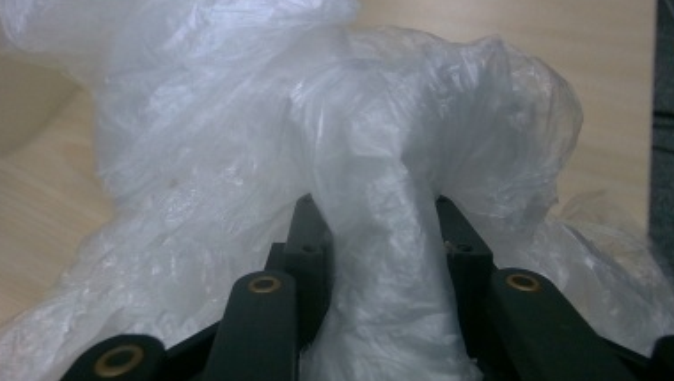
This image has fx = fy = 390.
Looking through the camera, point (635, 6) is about 217 mm away.
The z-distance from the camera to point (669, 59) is 1027 mm.
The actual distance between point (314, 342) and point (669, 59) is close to 1356 mm.
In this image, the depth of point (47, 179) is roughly 196 mm.
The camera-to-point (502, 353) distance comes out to 63 mm.
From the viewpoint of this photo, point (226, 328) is 59 mm away.
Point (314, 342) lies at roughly 77 mm from the camera.
